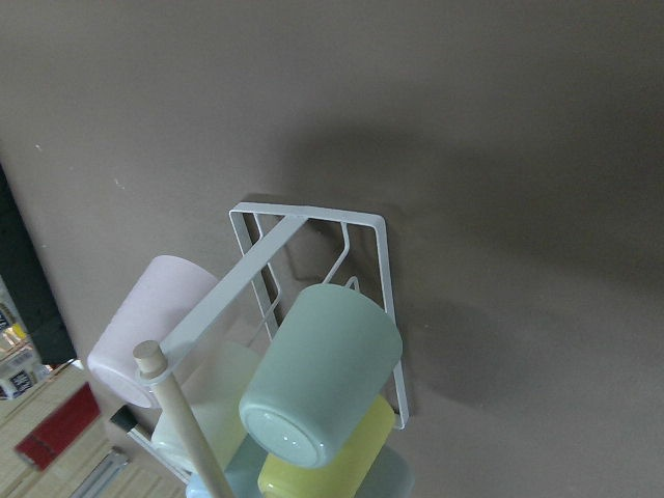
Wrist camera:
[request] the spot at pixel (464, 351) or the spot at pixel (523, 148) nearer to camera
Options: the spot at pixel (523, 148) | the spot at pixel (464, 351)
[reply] the spot at pixel (523, 148)
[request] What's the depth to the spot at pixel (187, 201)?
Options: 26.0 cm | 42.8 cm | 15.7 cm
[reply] 42.8 cm
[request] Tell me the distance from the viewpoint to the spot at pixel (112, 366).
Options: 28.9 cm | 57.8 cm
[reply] 28.9 cm
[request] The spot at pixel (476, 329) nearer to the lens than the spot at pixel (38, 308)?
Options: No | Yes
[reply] Yes
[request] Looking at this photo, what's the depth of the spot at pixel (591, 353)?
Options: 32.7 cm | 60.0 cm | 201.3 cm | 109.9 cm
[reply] 32.7 cm
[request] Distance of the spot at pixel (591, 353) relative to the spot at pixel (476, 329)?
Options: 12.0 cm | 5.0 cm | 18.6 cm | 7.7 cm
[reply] 7.7 cm
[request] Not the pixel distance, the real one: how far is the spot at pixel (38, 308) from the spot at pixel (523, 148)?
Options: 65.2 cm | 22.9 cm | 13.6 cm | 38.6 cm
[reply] 65.2 cm
